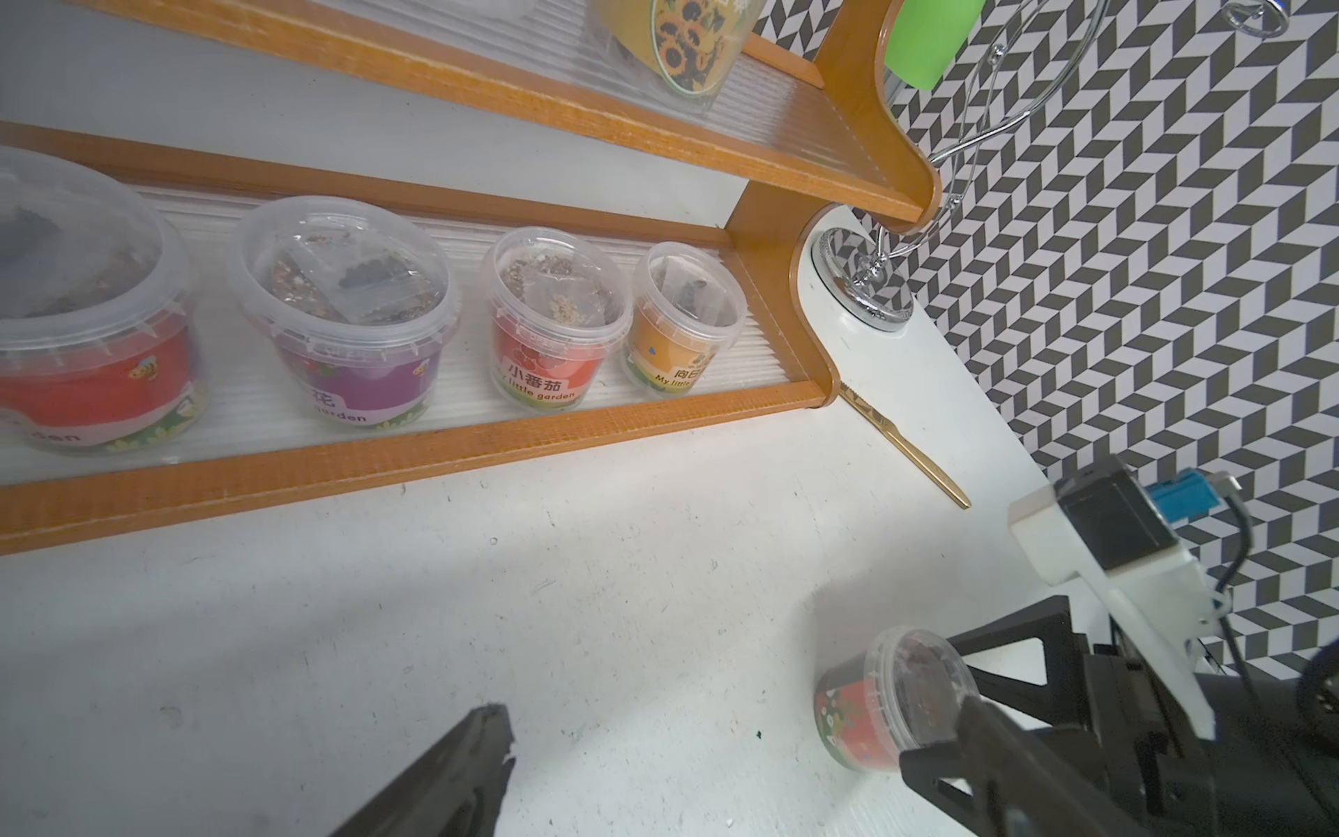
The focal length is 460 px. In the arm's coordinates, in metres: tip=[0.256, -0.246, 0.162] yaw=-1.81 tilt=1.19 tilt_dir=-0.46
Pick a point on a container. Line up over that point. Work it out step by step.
Container: pixel (862, 706)
Where the gripper would land: (549, 782)
Error right in the picture ≈ 0.139 m
Error up in the picture ≈ 0.032 m
Picture right, in the arm's axes = (cos(yaw), sin(yaw)) = (cos(-1.81), sin(-1.81)) = (-0.237, -0.972)
Picture up, in the arm's axes = (-sin(yaw), cos(yaw)) = (0.972, -0.237)
Move = error right × picture right + error up × picture up = 0.139 × (-0.237, -0.972) + 0.032 × (0.972, -0.237) = (-0.002, -0.143) m
New position = tip + move = (0.256, -0.246) + (-0.002, -0.143) = (0.254, -0.389) m
Length of the move = √((-0.002)² + (-0.143)²) = 0.143 m
Lined up already (within 0.02 m)? 0.143 ≥ 0.02, so no
